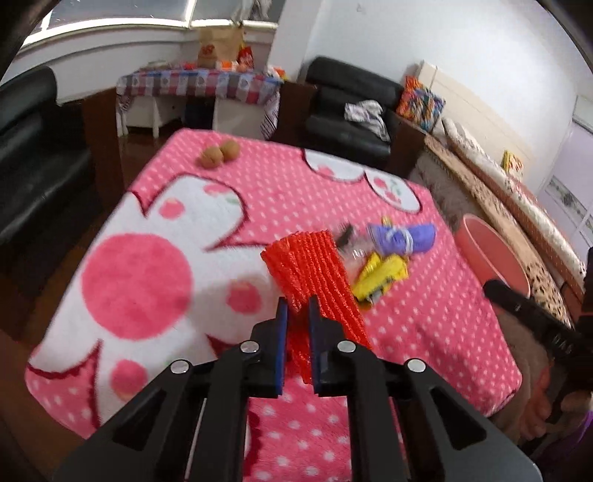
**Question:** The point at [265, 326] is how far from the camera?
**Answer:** Around 0.09 metres

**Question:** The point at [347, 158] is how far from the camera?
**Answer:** Around 1.29 metres

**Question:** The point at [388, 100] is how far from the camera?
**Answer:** Around 1.39 metres

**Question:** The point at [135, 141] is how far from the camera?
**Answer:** Around 1.27 metres

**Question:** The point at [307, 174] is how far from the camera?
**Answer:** Around 0.36 metres

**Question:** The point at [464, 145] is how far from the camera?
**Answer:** Around 1.08 metres

